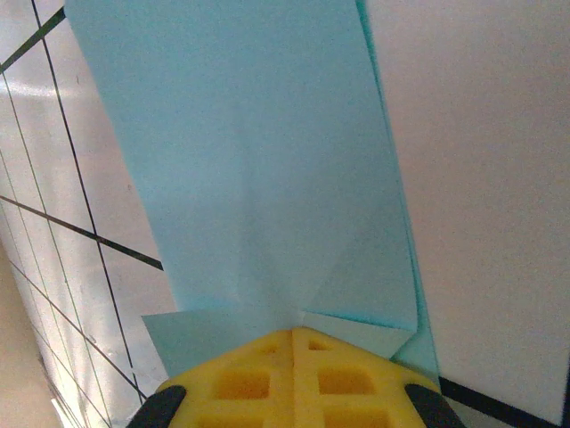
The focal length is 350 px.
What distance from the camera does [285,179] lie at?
8.0cm

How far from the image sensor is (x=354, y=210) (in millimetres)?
69

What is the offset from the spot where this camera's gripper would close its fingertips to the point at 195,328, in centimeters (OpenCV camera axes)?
(-3.3, 0.4, 3.0)

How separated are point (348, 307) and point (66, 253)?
0.239m

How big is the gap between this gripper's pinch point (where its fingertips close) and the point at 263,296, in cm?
1.6

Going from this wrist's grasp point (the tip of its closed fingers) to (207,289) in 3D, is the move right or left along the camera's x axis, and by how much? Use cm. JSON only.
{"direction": "left", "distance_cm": 2.8}

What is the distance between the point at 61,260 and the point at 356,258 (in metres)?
0.268

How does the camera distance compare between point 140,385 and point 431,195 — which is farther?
point 140,385

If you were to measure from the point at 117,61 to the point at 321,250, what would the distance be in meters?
0.097

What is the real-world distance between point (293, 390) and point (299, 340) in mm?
20

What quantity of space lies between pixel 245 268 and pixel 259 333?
20mm

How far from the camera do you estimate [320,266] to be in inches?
3.14

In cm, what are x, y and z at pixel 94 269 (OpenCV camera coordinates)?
(-11.2, 3.1, 20.7)

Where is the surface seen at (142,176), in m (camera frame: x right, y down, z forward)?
(-0.052, -0.015, 0.129)

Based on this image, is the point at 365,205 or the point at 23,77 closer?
the point at 365,205

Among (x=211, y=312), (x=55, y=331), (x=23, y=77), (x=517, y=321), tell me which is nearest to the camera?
(x=517, y=321)

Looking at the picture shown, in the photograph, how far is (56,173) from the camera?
0.206 metres

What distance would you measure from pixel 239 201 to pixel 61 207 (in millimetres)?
179

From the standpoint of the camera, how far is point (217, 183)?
98 mm

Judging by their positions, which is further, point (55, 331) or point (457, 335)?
point (55, 331)

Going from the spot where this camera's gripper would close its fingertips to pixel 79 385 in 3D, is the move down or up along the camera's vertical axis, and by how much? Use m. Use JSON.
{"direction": "down", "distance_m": 0.143}

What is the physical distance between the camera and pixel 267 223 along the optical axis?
0.290 feet

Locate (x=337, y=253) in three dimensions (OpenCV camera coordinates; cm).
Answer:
(1.1, 0.8, 7.5)

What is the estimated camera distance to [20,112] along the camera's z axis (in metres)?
0.224

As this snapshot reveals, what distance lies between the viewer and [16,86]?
21.4 cm

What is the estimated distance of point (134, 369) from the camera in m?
0.208

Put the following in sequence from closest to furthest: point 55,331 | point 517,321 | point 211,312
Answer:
1. point 517,321
2. point 211,312
3. point 55,331
